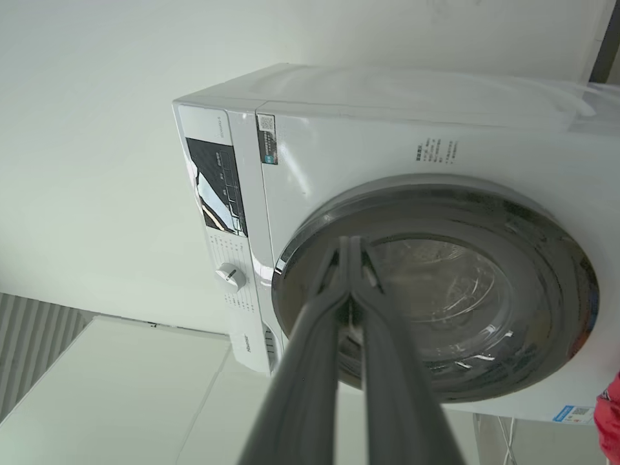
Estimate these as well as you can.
Tell me the distance from the viewpoint to the spot at column 560, row 201. Use centimetres. Leave out the unit. 36.7
Does the spot at column 95, row 57 lie beyond 47cm of the camera? yes
I need to know which is nearer the camera, the spot at column 148, row 261 or the spot at column 514, row 221. spot at column 514, row 221
